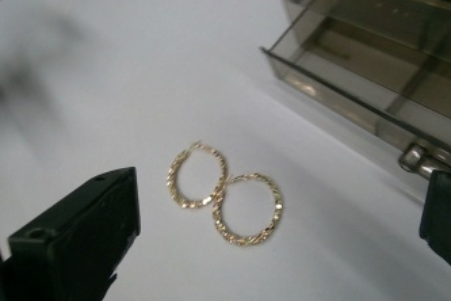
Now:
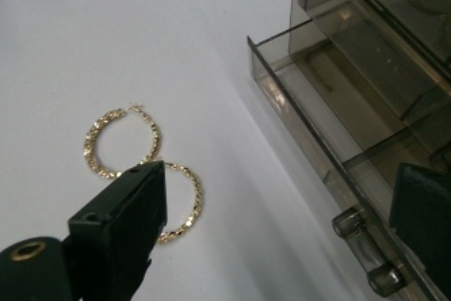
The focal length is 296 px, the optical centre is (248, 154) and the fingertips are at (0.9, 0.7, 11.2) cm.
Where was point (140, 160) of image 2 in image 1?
[216, 183]
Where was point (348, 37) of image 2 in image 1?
[344, 6]
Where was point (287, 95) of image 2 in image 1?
[314, 77]
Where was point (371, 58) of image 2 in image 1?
[373, 14]
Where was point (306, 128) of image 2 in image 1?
[341, 95]
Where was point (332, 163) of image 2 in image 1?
[377, 114]
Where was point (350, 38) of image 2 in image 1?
[346, 7]
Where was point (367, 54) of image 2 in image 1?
[366, 11]
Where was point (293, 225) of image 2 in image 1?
[362, 184]
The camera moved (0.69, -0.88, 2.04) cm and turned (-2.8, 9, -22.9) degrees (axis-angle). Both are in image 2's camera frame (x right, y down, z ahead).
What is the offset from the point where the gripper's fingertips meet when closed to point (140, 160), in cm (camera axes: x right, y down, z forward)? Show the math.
Match in image 1: (216, 183)
Lens distortion: small
With the camera's turn undone = (216, 183) rotated by (2.8, -9, 22.9) degrees = (163, 145)
Disparity in x = 163 - 140 = 23 px
Pixels from centre = 163 - 248 = -85 px
Depth = (focal length * move right - pixels from centre * move ahead) / disparity = (296 * 0.69 - (-85) * 2.04) / 23 = (204.24 - (-173.4)) / 23 = 377.64 / 23 = 16.4 cm
Right of the camera = (x - centre x) * depth / focal length = (140 - 248) * 16.4 / 296 = -6.0 cm
Down from the camera = (y - centre y) * depth / focal length = (160 - 154) * 16.4 / 296 = 0.3 cm
From the fingertips = (right, down, depth) - fingertips = (-6.0, 0.3, 16.4) - (0.9, 0.7, 11.2) = (-6.9, -0.4, 5.2) cm
Between the fingers? no
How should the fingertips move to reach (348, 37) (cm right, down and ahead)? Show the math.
Match in image 1: (344, 6)
Lens distortion: small
With the camera's turn undone = (344, 6) rotated by (2.8, -9, 22.9) degrees = (348, 35)
Disparity in y = 35 - 37 = -2 px, too small to triangulate
Estimated depth ≈ 12.4 cm
Right of the camera = (x - centre x) * depth / focal length = (348 - 248) * 12.4 / 296 = 4.2 cm
Down from the camera = (y - centre y) * depth / focal length = (37 - 154) * 12.4 / 296 = -4.9 cm
From the fingertips = (right, down, depth) - fingertips = (4.2, -4.9, 12.4) - (0.9, 0.7, 11.2) = (3.3, -5.6, 1.2) cm
Between the fingers? no
